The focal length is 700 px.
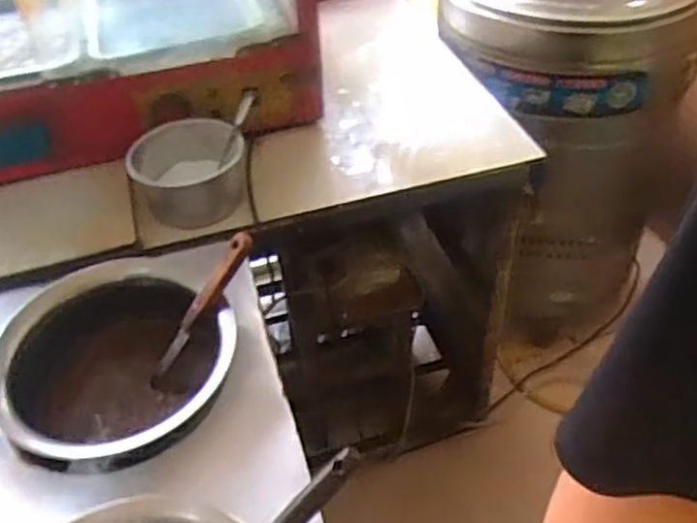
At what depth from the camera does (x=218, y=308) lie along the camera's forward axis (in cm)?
83.1

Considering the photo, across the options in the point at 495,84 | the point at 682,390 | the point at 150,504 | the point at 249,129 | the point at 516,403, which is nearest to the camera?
the point at 682,390

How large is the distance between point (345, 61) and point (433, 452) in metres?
0.862

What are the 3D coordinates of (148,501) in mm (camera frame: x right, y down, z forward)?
(-183, 219, 648)

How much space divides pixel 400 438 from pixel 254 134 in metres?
0.751

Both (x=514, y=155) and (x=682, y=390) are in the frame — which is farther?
(x=514, y=155)

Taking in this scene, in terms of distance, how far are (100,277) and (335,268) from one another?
526mm

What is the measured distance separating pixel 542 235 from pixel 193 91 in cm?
77.4

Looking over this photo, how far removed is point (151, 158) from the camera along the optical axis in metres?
0.991

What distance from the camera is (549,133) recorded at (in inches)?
49.40

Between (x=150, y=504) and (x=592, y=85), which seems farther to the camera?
(x=592, y=85)

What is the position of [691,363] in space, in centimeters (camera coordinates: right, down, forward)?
(12.8, 3.8, 26.7)

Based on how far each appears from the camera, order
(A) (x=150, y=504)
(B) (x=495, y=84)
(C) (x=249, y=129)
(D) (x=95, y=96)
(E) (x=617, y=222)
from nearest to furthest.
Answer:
(A) (x=150, y=504), (D) (x=95, y=96), (C) (x=249, y=129), (B) (x=495, y=84), (E) (x=617, y=222)

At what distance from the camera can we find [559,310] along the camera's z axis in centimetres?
156.9

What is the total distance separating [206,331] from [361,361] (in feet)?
2.593

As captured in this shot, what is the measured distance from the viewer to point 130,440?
2.279ft

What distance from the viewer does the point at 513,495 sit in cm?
150.8

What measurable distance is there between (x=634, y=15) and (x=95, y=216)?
2.937 ft

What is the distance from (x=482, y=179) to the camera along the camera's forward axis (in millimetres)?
1029

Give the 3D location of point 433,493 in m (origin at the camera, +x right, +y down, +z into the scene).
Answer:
(0.176, 0.481, 1.489)

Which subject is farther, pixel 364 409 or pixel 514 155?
pixel 364 409

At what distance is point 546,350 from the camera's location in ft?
5.508

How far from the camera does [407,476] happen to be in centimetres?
148.6
